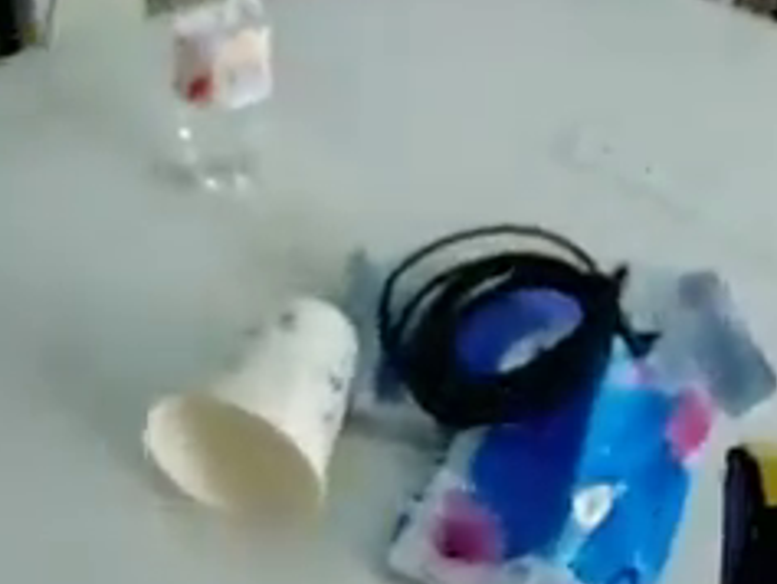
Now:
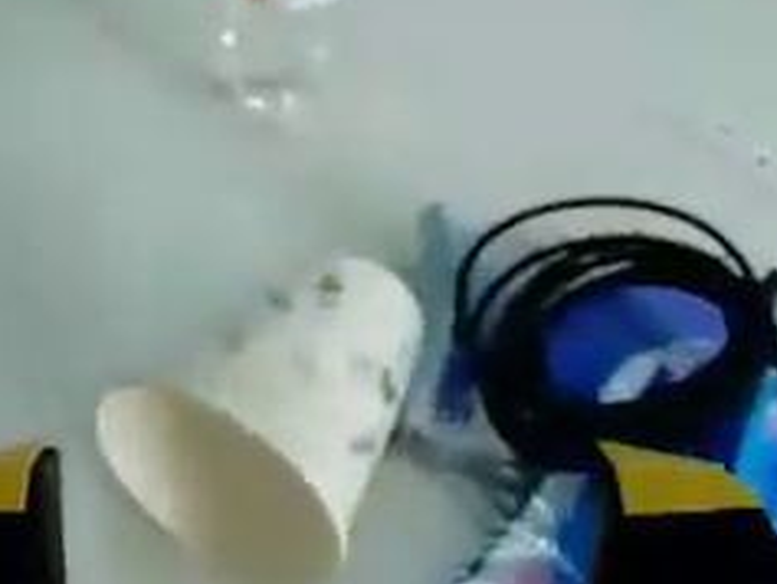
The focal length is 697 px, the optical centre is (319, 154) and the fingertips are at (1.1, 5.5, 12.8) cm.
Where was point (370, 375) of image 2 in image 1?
[323, 377]
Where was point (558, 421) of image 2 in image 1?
[466, 393]
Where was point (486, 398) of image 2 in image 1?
[411, 384]
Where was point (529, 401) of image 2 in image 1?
[447, 382]
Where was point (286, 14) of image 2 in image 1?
[228, 112]
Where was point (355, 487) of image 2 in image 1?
[326, 454]
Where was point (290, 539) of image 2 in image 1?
[287, 492]
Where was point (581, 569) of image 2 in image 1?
[486, 490]
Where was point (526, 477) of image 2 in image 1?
[444, 434]
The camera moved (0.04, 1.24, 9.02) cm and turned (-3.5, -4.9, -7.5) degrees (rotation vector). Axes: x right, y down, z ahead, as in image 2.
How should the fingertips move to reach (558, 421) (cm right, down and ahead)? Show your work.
Same point in image 1: (466, 393)
Lens distortion: too large to triangulate
Estimated depth ≈ 18.8 cm
Right of the camera ≈ 7.1 cm
Down from the camera ≈ 7.9 cm
Offset = (right, down, depth) - fingertips = (7.1, 7.9, 18.8) - (1.1, 5.5, 12.8) = (6.0, 2.4, 6.0) cm
If I closed now, would that point be between the fingertips? no
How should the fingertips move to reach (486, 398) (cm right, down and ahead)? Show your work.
Same point in image 1: (411, 384)
Lens distortion: too large to triangulate
Estimated depth ≈ 20.5 cm
Right of the camera ≈ 5.3 cm
Down from the camera ≈ 7.7 cm
Offset = (right, down, depth) - fingertips = (5.3, 7.7, 20.5) - (1.1, 5.5, 12.8) = (4.2, 2.2, 7.7) cm
If I closed now, would that point be between the fingertips? no
